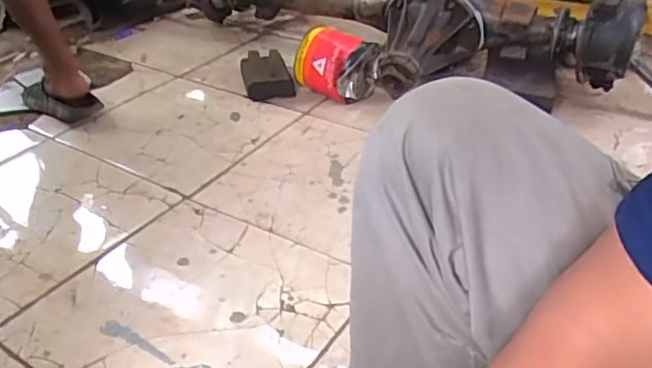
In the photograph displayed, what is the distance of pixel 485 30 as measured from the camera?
4.919 feet

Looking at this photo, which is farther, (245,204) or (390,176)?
(245,204)

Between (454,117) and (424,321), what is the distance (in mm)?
137

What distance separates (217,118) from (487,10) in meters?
0.706

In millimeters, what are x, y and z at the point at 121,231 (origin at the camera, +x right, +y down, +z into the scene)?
(-357, 83, 1029)

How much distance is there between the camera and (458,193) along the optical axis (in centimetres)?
35.3

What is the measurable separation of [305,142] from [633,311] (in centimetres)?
103.9

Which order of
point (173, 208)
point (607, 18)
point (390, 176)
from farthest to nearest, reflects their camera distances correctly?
point (607, 18) → point (173, 208) → point (390, 176)

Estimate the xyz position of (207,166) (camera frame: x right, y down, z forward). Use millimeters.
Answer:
(-238, -34, 1185)

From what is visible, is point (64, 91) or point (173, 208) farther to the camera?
point (64, 91)

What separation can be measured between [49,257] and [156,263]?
6.90 inches

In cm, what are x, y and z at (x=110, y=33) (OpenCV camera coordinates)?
(-63.3, -44.2, 170.4)

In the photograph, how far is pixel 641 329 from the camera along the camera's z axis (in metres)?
0.270

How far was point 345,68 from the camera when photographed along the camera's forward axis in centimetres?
136.0

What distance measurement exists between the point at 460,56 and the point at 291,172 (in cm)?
64.3

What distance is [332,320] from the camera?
85.2cm

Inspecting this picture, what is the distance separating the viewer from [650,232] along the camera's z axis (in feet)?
0.854

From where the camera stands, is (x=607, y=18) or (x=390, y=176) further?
(x=607, y=18)

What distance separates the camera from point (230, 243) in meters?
0.993

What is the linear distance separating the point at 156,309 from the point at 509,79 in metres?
0.960

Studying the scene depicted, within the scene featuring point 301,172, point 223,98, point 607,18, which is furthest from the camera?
point 223,98

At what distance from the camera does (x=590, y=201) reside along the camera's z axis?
1.141 feet

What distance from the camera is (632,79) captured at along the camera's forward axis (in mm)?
1430
